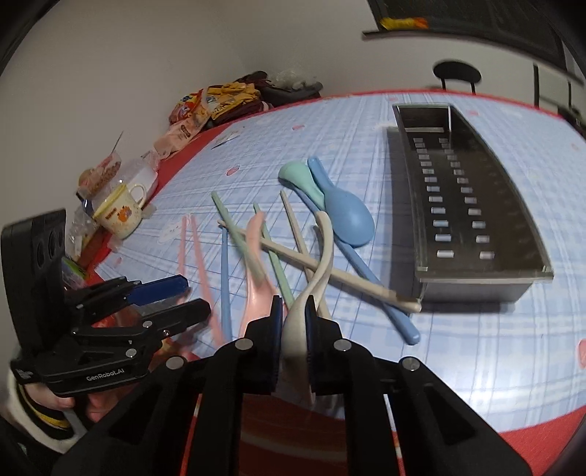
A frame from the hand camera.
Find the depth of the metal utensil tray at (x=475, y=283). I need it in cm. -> 8.8 cm
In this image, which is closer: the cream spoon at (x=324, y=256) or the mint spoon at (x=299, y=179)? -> the cream spoon
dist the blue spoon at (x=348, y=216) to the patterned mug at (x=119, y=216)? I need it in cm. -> 41.0 cm
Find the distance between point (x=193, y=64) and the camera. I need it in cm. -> 78.0 cm
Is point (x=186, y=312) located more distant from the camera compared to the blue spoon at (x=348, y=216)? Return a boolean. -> false
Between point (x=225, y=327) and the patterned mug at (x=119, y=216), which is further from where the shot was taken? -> the patterned mug at (x=119, y=216)
